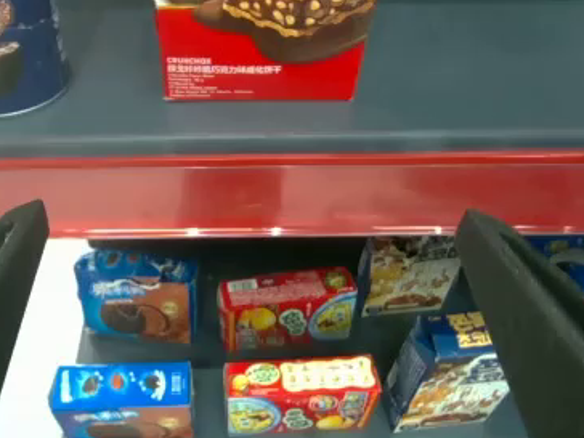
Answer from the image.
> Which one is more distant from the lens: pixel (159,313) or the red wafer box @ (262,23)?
pixel (159,313)
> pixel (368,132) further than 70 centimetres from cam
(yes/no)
no
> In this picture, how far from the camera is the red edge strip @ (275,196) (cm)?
26.0
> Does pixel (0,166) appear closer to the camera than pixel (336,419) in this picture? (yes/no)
yes
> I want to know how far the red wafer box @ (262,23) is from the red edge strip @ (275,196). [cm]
8.0
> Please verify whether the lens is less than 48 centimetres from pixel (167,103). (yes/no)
yes
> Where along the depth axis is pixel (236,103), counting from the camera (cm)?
27.8
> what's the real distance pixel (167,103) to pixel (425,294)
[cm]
49.2
